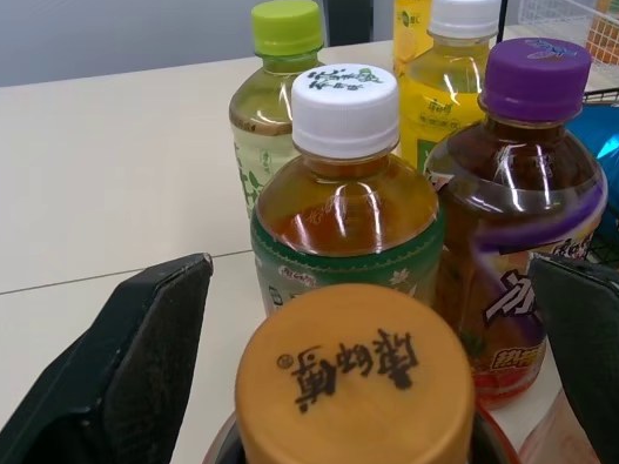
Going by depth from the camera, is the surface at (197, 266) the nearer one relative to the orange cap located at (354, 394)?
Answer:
Nope.
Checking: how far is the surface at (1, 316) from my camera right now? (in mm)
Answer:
285
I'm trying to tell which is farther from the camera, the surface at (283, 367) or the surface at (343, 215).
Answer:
surface at (343, 215)
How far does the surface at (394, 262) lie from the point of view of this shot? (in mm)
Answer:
132
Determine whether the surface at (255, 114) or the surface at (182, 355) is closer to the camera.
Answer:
surface at (182, 355)
